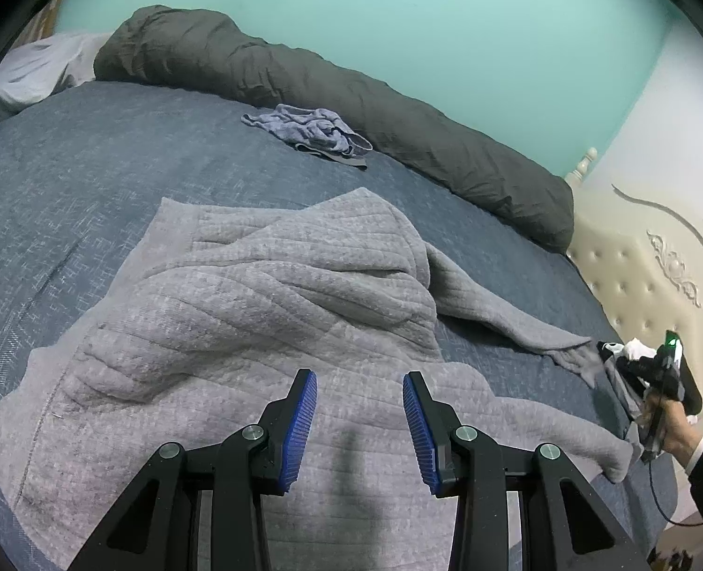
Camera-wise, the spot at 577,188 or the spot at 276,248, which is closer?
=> It looks like the spot at 276,248 is nearer.
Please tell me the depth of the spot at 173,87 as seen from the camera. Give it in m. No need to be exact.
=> I'd estimate 0.52m.
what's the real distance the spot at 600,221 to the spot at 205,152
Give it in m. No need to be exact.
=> Best guess: 1.44m.
